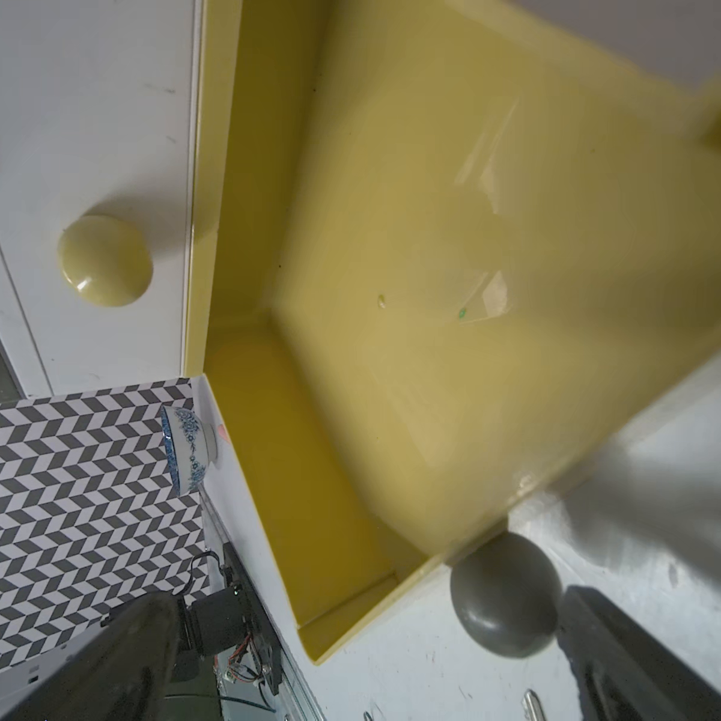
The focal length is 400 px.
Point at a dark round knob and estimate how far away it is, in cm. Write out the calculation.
Location: (504, 581)
Endpoints: (465, 628), (554, 569)
Size in the image = √((554 - 465)² + (628 - 569)²) = 107 px
Real size ≈ 2.6 cm
Depth = focal length · real size / size in the image = 400 · 2.6 / 107 = 9.7 cm
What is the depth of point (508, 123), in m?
0.092
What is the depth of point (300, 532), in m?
0.183
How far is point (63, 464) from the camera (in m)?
0.625
